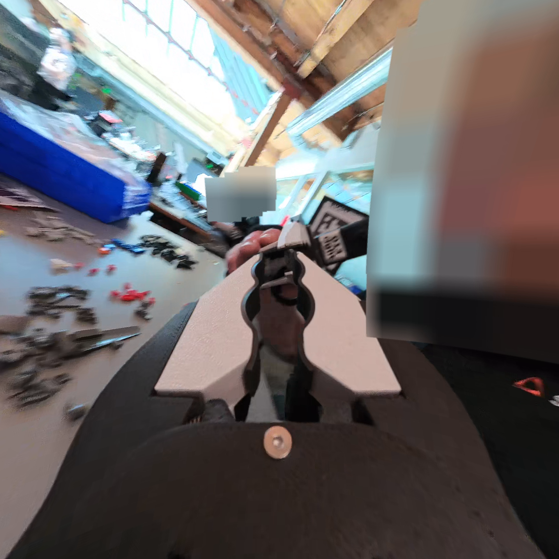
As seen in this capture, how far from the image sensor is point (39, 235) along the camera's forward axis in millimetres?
328

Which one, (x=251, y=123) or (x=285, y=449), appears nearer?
(x=285, y=449)

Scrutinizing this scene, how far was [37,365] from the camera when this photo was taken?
17.6cm

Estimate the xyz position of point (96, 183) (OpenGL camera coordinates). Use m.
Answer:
(-0.364, 0.192, -0.468)

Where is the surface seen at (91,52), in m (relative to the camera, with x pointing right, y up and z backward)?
(-3.604, 4.365, -4.505)

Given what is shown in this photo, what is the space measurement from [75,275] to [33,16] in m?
6.770

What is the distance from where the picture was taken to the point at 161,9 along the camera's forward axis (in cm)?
414.9

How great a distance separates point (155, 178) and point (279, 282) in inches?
77.30

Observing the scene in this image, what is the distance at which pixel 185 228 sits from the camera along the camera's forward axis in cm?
189.4

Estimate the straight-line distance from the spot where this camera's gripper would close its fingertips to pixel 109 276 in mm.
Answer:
310

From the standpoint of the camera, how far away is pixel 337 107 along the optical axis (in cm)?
296.3

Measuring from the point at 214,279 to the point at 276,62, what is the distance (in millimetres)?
4330

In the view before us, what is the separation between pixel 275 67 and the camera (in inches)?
140.46

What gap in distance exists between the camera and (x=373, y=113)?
11.525ft

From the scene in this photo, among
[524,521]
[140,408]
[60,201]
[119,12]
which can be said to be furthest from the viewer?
[119,12]

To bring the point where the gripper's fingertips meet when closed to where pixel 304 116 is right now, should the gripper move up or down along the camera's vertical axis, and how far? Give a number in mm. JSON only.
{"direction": "up", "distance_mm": 2502}

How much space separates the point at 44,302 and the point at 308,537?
0.300 m

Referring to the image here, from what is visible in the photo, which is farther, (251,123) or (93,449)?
(251,123)

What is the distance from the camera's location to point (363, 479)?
44 mm

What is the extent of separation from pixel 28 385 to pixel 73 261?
0.727ft

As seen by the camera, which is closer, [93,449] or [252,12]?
[93,449]

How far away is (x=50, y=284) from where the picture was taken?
0.844ft

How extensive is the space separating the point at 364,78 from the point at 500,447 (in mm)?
3188

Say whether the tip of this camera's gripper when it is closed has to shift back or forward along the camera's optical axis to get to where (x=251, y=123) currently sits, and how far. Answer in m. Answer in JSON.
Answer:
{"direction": "forward", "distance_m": 4.761}

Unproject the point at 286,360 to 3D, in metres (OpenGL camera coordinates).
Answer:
(0.011, -0.133, -0.387)

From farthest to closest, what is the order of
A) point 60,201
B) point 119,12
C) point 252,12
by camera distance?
point 119,12
point 252,12
point 60,201

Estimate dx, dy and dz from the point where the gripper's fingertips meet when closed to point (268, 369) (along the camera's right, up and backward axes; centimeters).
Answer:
(-1.8, -15.6, -21.3)
